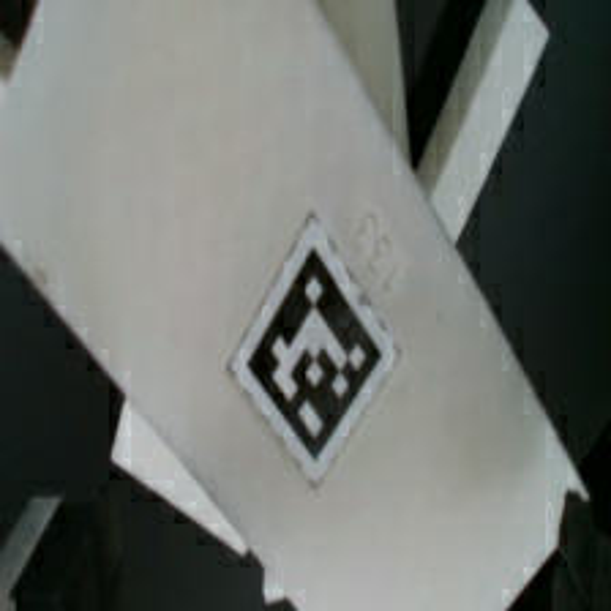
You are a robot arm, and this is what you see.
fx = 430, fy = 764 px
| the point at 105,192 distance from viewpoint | 0.078 metres |
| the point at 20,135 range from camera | 0.075 metres |
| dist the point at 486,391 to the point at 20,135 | 0.093 metres |
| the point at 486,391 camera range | 0.091 metres |
